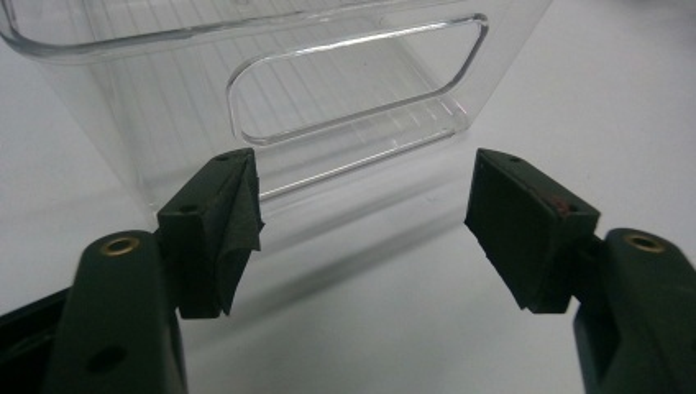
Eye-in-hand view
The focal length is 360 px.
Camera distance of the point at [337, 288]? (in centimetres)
~13.5cm
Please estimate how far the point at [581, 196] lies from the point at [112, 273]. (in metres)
~0.195m
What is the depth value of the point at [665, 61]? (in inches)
~9.9in
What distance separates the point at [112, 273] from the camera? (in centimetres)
~6.5cm
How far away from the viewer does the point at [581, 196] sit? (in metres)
~0.176m
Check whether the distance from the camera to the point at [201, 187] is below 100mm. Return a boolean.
true
